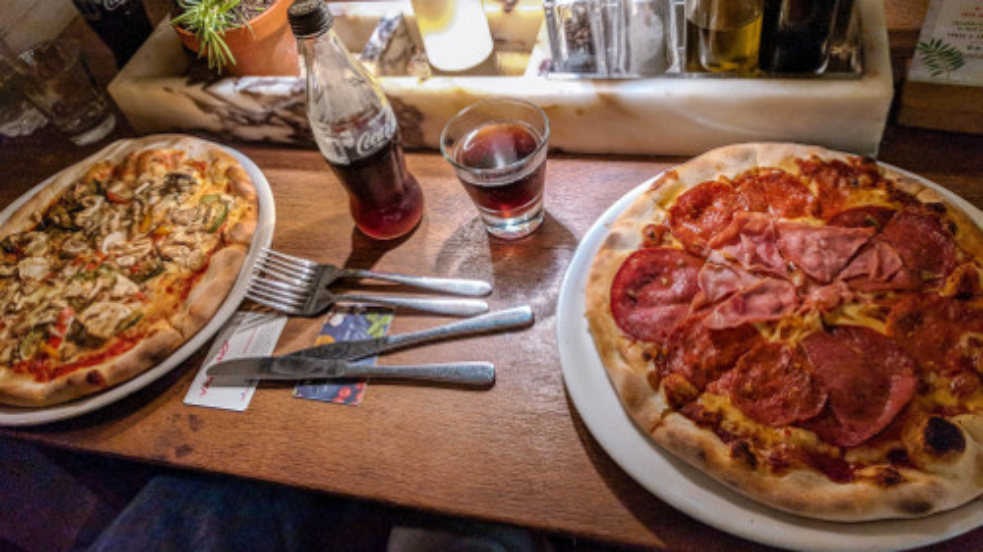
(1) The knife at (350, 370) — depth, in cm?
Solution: 61.9 cm
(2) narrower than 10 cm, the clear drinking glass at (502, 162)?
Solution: Yes
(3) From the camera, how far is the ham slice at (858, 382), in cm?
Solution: 54.0 cm
